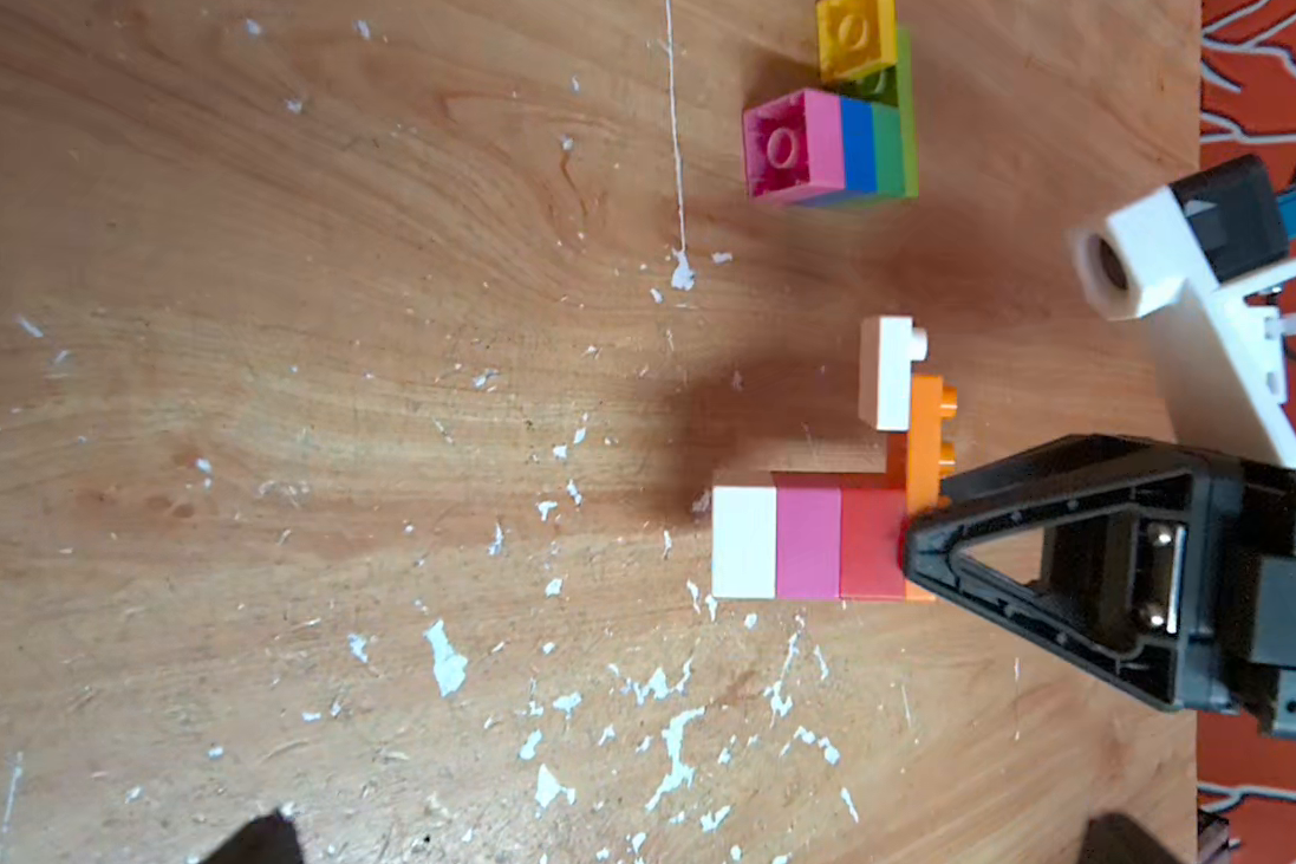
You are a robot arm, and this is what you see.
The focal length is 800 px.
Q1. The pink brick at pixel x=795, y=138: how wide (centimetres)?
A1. 3.8 cm.

